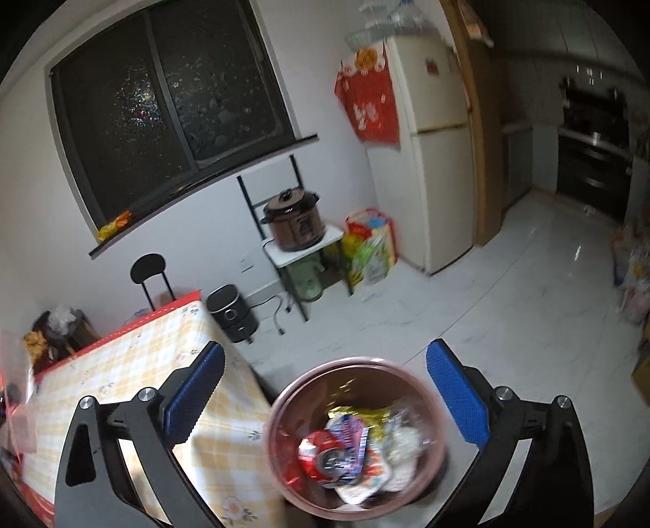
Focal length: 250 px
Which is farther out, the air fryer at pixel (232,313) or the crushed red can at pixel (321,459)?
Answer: air fryer
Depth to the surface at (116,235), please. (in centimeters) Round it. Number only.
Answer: 109
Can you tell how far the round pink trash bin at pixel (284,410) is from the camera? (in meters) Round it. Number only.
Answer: 0.35
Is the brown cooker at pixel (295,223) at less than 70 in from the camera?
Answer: yes
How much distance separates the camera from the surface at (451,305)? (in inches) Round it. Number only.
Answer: 50
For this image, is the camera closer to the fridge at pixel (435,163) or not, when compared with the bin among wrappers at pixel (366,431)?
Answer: no
